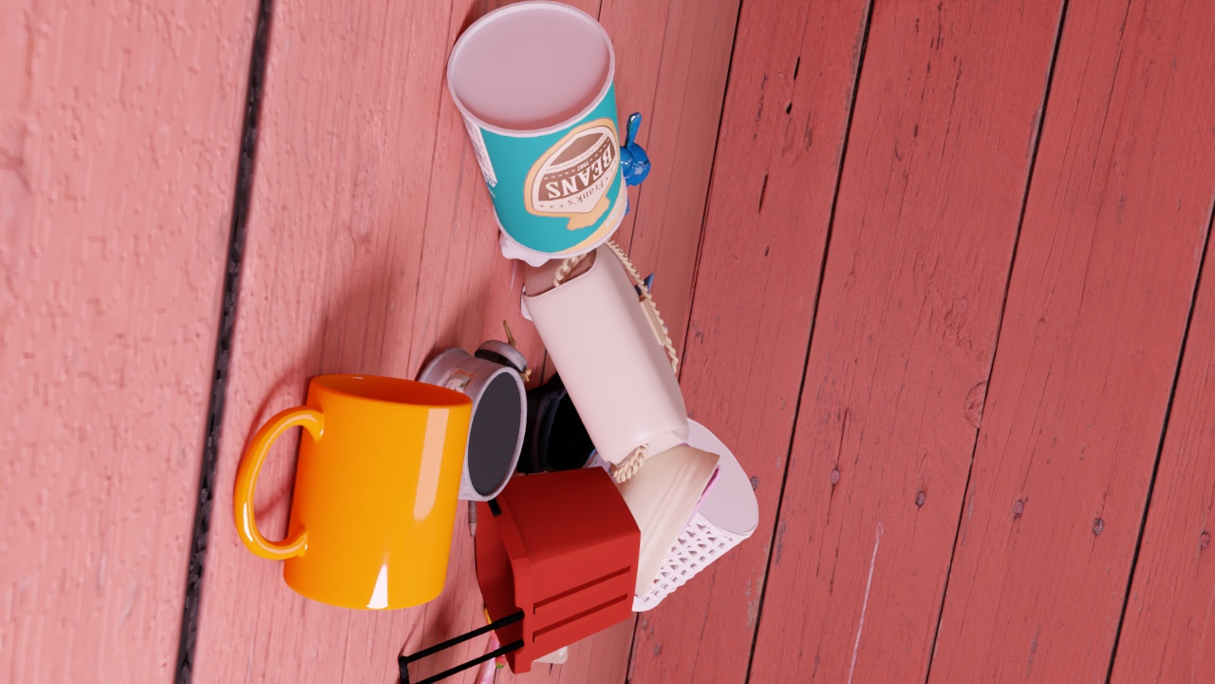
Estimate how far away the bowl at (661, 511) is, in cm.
81.9
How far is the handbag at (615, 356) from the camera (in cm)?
77.8
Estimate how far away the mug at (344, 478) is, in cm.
41.2
